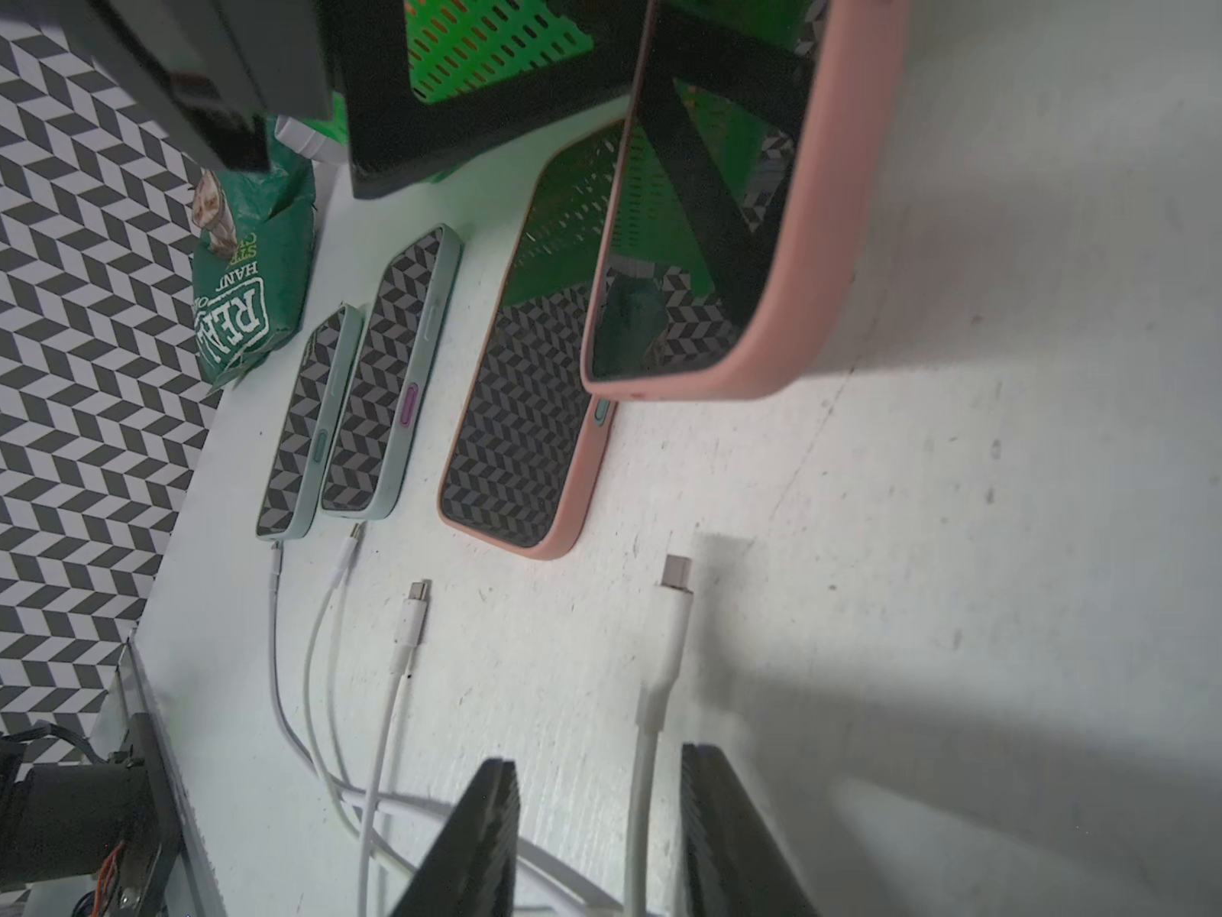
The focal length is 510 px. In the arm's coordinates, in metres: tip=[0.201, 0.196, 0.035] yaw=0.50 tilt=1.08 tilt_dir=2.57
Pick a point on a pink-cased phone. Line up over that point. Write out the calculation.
Pink-cased phone: pixel (868, 90)
Where the gripper would land: (646, 761)
Offset right in the picture ≈ 0.070 m
Offset up in the picture ≈ 0.066 m
Picture right, in the arm's axes = (cos(yaw), sin(yaw)) = (cos(0.50), sin(0.50)) = (0.878, 0.479)
Picture up, in the arm's axes = (-sin(yaw), cos(yaw)) = (-0.479, 0.878)
Move = offset right * picture right + offset up * picture up = 0.070 * (0.878, 0.479) + 0.066 * (-0.479, 0.878) = (0.030, 0.091) m
Goal = tip + move = (0.201, 0.196) + (0.030, 0.091) = (0.231, 0.287) m
Length of the move = sqrt(0.030^2 + 0.091^2) = 0.096 m
Lined up to begin with (within 0.02 m)? 0.096 >= 0.02, so no
